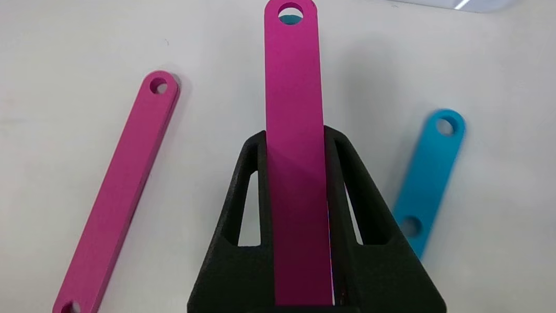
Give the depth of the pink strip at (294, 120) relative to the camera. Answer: The camera is 120 mm from the pink strip at (294, 120).
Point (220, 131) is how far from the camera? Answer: It's 171 mm away.
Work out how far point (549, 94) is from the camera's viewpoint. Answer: It's roughly 172 mm from the lens.
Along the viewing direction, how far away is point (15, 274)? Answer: Point (15, 274) sits about 159 mm away.
